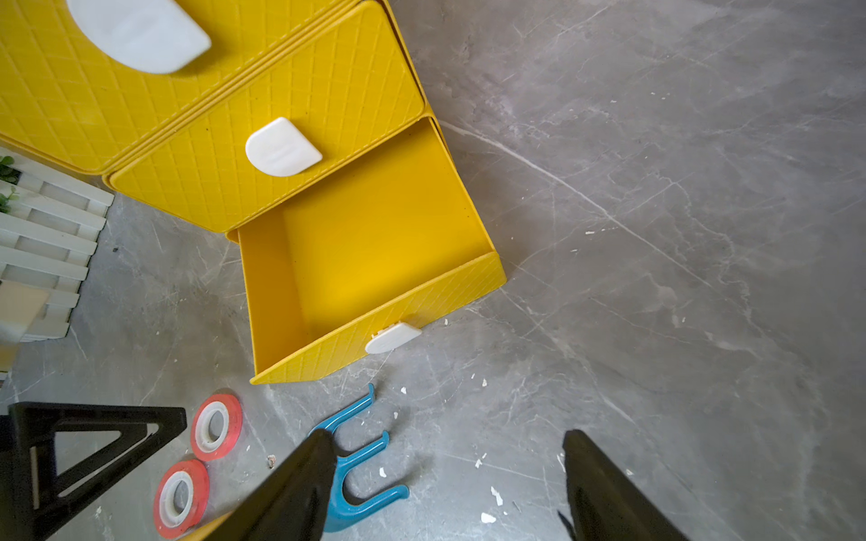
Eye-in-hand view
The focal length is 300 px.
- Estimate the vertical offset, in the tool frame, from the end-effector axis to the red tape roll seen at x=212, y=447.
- The up/down offset of the red tape roll seen at x=212, y=447 from the tool axis, in the gripper frame, is 16.4 centimetres down.
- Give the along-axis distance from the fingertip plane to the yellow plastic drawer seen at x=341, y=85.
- The yellow plastic drawer seen at x=341, y=85: 14.0 centimetres.
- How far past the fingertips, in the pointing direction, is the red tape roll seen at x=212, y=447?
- 11.3 centimetres in the pointing direction.
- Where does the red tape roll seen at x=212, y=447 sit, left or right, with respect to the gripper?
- Left, as far as I can tell.
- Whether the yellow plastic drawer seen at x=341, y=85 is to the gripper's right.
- No
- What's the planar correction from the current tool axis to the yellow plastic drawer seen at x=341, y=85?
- It's 6.1 centimetres to the left and 10.0 centimetres up in the gripper's frame.
